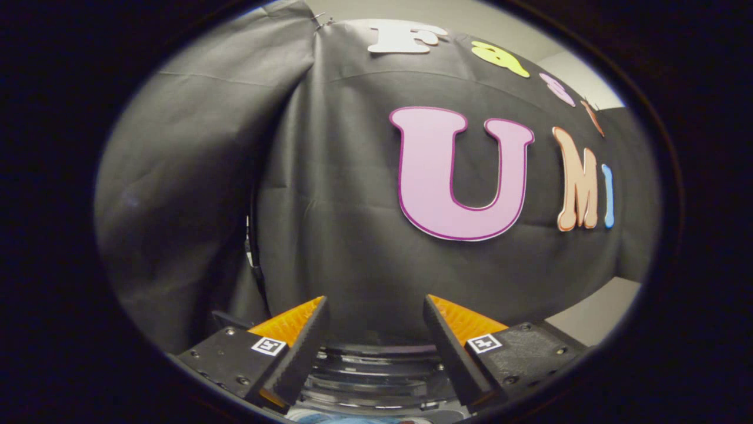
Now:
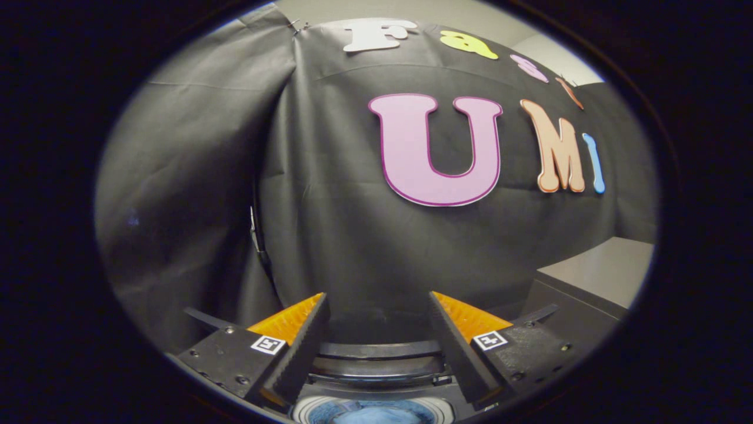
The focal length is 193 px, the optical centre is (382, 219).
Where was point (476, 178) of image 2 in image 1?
[497, 212]
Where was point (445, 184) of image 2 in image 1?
[464, 217]
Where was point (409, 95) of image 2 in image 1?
[436, 110]
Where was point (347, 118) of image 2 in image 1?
[364, 128]
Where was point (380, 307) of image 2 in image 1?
[375, 333]
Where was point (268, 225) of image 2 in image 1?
[264, 243]
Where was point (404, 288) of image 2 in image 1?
[403, 318]
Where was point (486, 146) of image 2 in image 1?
[512, 178]
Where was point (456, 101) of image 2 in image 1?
[488, 123]
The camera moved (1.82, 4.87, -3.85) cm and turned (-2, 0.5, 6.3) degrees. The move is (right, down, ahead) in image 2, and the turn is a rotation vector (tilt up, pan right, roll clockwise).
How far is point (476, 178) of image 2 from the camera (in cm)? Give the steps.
Match in image 1: (497, 212)
Lens distortion: too large to triangulate
Depth by eye ≈ 37.3 cm
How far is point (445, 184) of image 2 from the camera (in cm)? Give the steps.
Match in image 1: (464, 217)
Lens distortion: too large to triangulate
Depth by eye ≈ 38.4 cm
